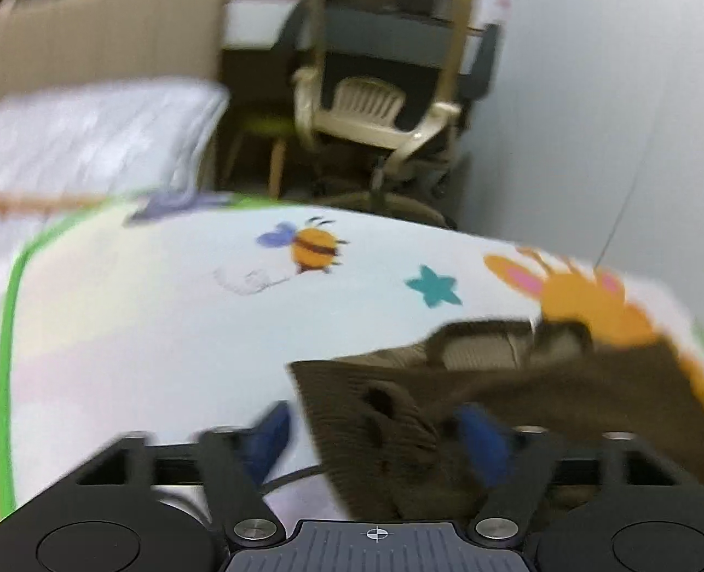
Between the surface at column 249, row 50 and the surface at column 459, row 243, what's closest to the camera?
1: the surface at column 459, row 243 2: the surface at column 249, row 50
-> 1: the surface at column 459, row 243
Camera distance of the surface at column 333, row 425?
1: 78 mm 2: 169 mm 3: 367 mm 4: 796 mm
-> 2: 169 mm
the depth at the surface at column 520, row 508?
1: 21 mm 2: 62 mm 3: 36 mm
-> 2: 62 mm
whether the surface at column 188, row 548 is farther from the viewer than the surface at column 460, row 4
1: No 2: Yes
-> 1: No
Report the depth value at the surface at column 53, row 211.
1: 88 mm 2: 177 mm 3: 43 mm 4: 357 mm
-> 4: 357 mm
